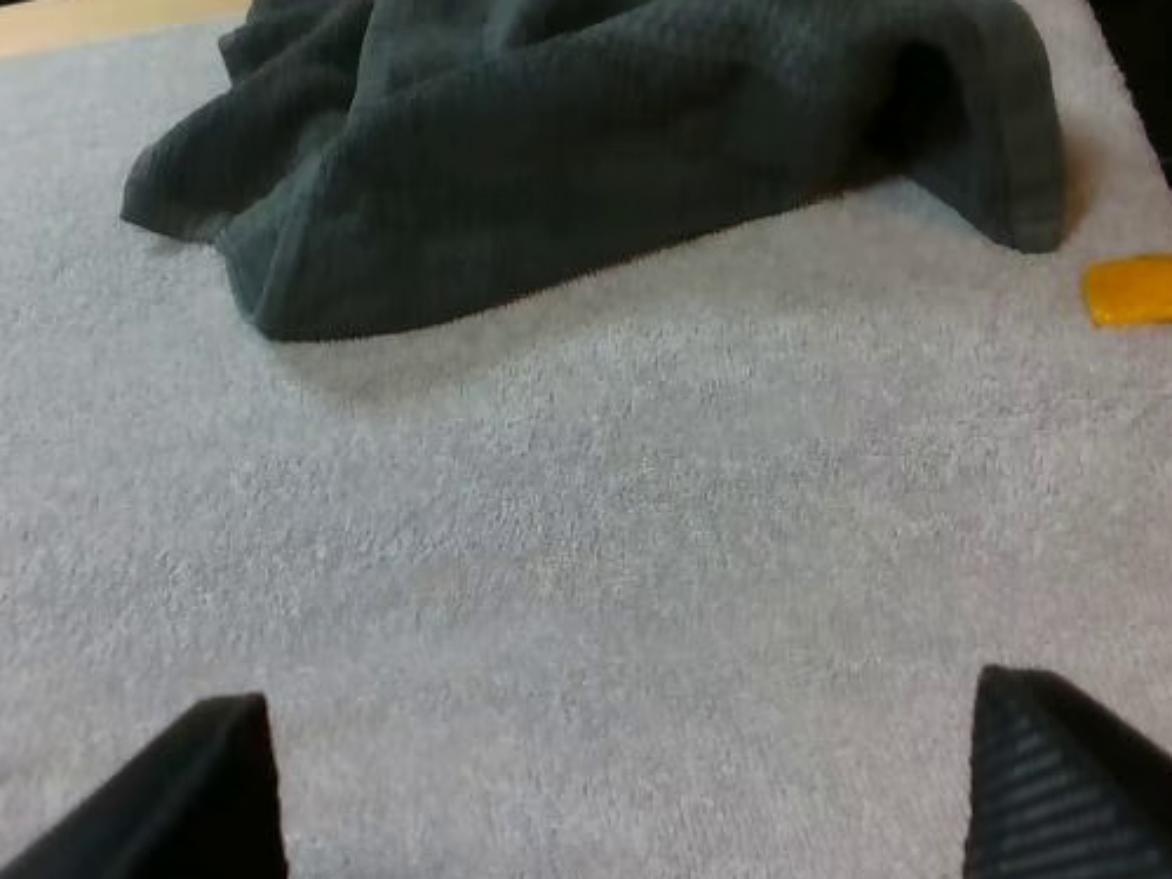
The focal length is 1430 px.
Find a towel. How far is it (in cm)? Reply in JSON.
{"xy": [597, 111], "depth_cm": 49.7}
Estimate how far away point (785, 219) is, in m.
0.512
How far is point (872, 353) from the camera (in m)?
0.458
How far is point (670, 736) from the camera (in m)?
0.378
